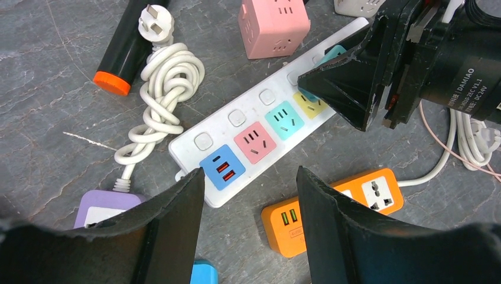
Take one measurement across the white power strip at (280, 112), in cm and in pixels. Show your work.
Real span: about 7.7 cm
Endpoints: (259, 82), (300, 141)
Span in pixels = sqrt((300 - 259)^2 + (141 - 82)^2) = 72 px
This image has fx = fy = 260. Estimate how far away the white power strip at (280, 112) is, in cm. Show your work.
Distance from the camera = focal length * real span / span in pixels = 260 * 7.7 / 72 = 27.8 cm
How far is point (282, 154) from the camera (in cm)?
26.7
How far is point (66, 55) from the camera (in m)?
0.264
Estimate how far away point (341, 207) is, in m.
0.088
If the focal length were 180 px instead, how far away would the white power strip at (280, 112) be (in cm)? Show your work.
Distance from the camera = focal length * real span / span in pixels = 180 * 7.7 / 72 = 19.2 cm
